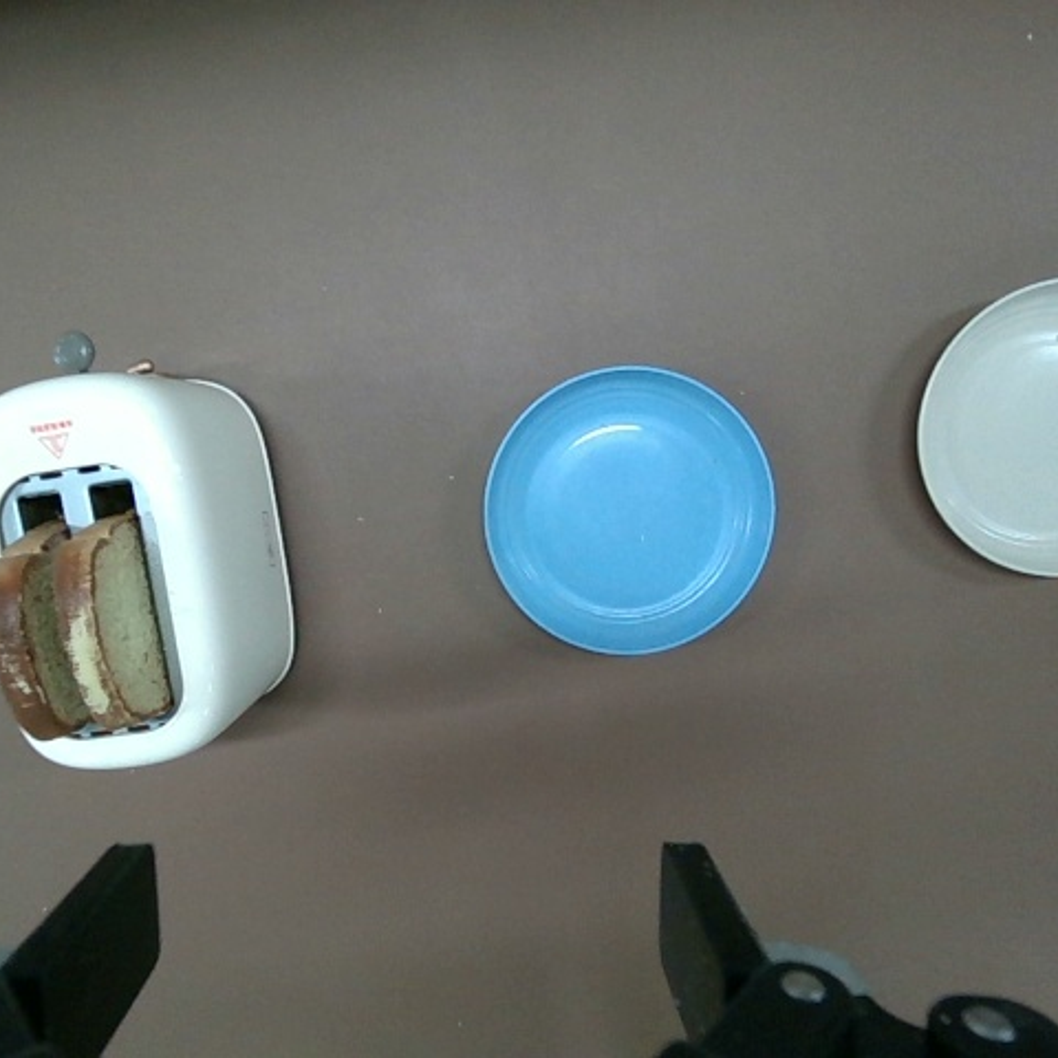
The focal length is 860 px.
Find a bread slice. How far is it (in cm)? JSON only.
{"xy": [113, 644], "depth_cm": 42.3}
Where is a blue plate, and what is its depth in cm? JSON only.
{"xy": [631, 501], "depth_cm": 60.3}
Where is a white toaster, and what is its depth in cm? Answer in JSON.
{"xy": [78, 450], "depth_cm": 46.0}
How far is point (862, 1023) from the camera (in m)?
0.099
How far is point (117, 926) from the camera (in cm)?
13.5
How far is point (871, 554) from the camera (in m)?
0.603
